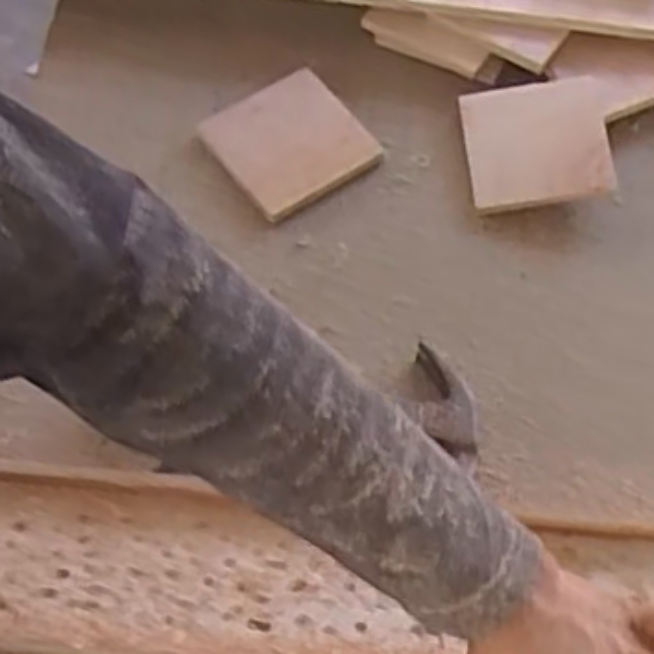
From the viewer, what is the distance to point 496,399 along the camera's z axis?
676 mm

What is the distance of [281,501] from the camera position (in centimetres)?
44.0

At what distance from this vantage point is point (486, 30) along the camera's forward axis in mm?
790

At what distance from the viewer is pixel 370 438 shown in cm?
43.1

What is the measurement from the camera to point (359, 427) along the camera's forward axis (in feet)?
1.406

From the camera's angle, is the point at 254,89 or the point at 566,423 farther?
the point at 254,89

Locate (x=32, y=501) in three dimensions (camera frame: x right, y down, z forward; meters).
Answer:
(-0.174, 0.103, 0.621)

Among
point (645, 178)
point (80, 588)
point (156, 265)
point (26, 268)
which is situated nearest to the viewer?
point (26, 268)

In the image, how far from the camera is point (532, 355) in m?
0.690

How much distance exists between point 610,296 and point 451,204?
5.10 inches

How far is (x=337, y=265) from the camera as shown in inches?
28.53

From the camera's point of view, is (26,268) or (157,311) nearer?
(26,268)

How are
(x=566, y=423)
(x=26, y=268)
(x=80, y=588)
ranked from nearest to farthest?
1. (x=26, y=268)
2. (x=80, y=588)
3. (x=566, y=423)

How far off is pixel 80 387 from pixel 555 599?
0.234 metres

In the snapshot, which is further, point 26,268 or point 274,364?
point 274,364

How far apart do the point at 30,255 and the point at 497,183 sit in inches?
17.57

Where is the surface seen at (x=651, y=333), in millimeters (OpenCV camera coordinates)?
(217, 4, 692)

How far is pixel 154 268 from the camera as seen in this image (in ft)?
1.292

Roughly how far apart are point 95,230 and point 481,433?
33.6 cm

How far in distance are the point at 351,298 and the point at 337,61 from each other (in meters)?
0.200

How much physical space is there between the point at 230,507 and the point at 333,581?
0.253ft

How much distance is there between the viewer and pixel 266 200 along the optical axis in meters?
0.745

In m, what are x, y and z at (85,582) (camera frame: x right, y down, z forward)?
(-0.138, 0.146, 0.597)
